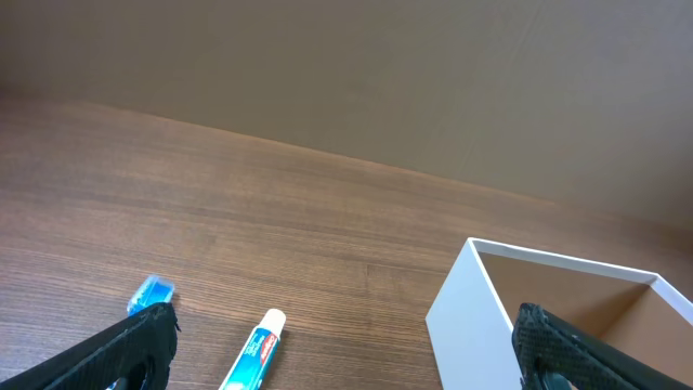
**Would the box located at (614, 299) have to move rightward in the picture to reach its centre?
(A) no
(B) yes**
A

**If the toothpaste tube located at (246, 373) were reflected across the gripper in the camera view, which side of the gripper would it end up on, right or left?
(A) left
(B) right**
B

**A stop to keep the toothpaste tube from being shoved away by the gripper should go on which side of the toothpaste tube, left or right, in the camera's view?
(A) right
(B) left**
B

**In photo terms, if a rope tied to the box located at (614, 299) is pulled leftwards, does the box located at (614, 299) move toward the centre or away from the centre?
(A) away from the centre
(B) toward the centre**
B

